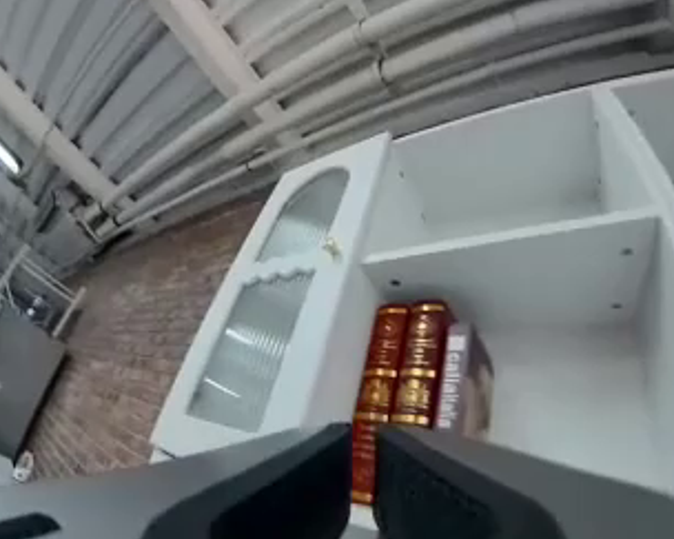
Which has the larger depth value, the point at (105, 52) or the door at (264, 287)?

The point at (105, 52)

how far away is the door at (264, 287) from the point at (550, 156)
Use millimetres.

588 millimeters

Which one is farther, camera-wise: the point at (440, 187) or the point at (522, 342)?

The point at (440, 187)

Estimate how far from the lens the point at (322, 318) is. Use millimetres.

425 millimeters

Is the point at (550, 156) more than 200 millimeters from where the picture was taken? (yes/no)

Yes

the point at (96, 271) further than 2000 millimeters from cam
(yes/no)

Yes

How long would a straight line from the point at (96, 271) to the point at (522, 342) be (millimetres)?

3705 millimeters

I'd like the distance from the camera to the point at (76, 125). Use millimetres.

2316 millimeters

